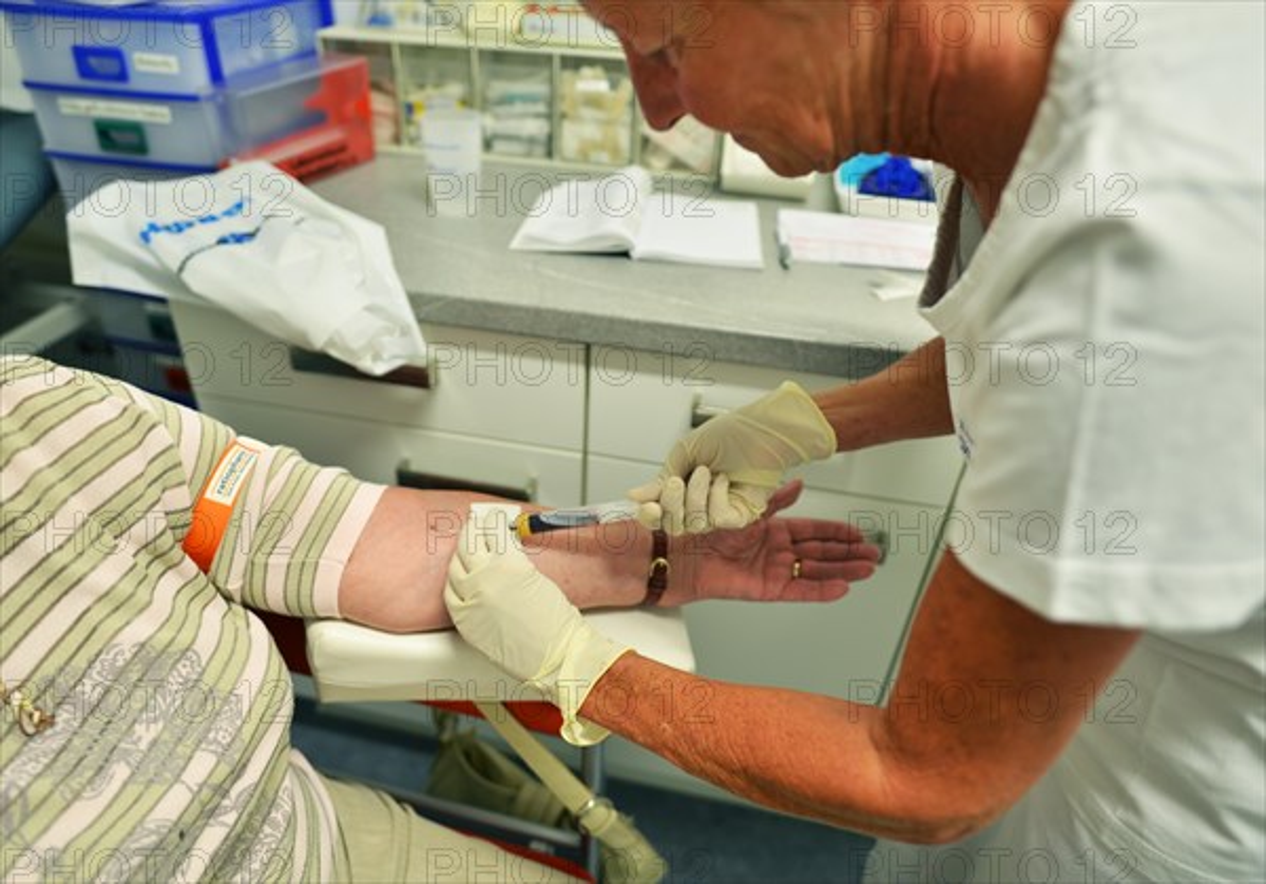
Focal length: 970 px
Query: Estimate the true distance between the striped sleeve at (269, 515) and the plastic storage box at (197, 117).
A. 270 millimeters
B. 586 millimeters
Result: B
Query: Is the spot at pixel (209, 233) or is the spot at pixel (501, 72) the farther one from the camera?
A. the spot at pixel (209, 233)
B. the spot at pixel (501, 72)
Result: B
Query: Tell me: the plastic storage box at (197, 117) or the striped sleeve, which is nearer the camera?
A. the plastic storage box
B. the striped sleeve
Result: B
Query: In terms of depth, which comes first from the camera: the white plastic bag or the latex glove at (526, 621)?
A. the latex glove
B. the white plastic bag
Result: A
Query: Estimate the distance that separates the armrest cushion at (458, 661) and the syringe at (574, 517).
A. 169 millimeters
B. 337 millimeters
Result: A
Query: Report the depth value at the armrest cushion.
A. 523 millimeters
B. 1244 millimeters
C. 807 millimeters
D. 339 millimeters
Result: C
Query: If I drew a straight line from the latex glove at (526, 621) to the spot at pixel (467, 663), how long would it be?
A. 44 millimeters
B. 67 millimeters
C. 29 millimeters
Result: B
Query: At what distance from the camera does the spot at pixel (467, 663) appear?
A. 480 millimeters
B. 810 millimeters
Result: B
